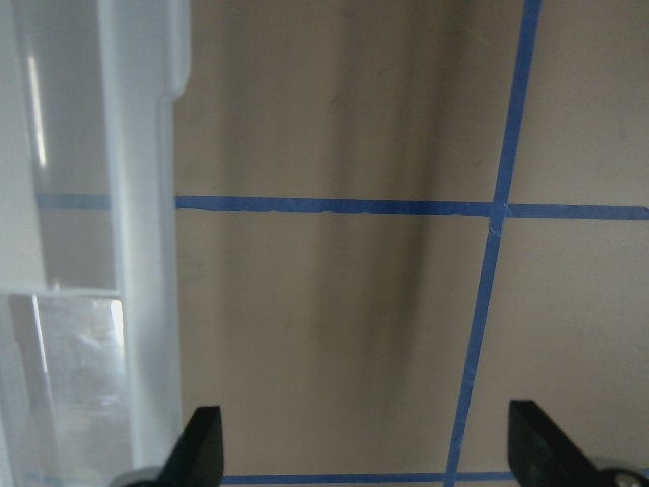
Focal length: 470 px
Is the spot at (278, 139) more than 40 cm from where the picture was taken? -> nope
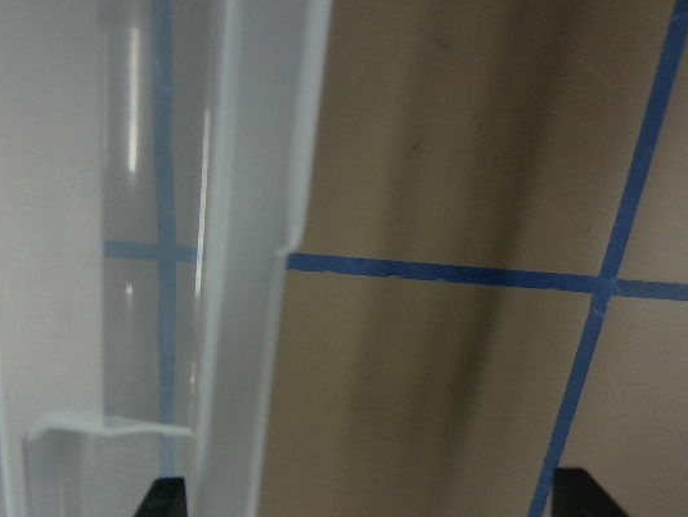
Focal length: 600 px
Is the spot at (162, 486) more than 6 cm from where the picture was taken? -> yep
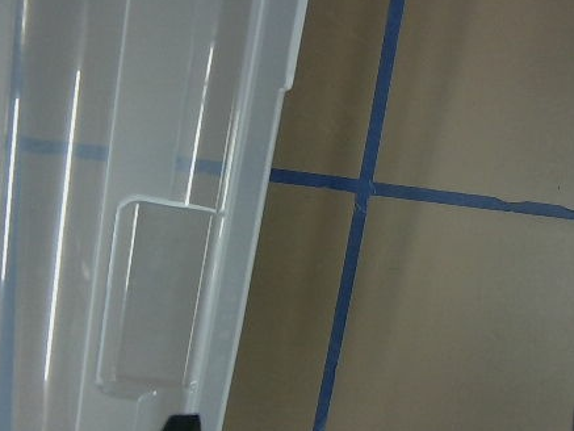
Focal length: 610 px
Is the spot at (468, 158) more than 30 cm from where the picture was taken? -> yep
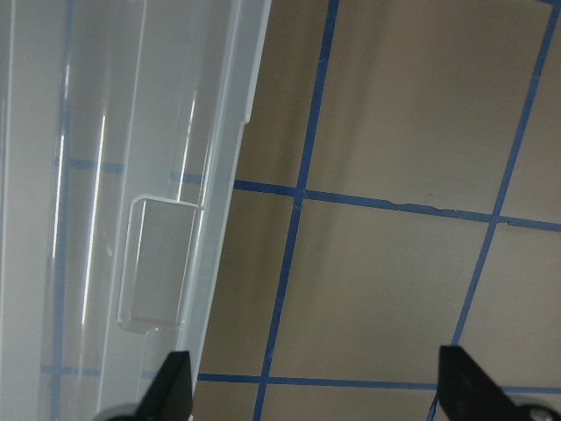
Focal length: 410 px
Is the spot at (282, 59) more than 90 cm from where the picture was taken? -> nope
